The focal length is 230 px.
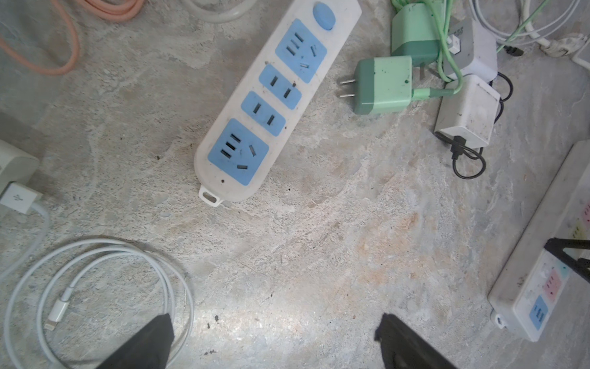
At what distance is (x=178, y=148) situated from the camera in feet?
0.551

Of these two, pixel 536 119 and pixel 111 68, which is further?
pixel 536 119

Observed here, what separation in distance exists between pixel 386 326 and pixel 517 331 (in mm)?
376

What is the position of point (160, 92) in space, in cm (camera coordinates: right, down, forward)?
(-10.0, -6.4, 16.3)

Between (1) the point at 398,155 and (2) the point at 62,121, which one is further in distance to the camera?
(1) the point at 398,155

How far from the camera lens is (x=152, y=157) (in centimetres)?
16.1

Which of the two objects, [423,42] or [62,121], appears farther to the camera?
[423,42]

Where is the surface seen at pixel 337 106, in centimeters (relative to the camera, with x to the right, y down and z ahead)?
(3.9, -6.9, 22.4)

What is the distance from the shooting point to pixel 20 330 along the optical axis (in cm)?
12.9

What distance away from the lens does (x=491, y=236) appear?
32.5cm

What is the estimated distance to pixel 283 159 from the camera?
203 millimetres

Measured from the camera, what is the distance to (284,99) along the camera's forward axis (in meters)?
0.172

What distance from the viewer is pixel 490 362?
1.081 ft

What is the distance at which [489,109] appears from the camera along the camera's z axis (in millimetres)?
270

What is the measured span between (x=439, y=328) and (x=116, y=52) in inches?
16.27

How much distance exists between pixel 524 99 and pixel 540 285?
0.237 m

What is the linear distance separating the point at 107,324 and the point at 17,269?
6.4 centimetres

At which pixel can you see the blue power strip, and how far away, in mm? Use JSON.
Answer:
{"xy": [271, 96], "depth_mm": 168}

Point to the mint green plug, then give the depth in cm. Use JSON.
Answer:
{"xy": [383, 85], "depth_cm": 20.7}
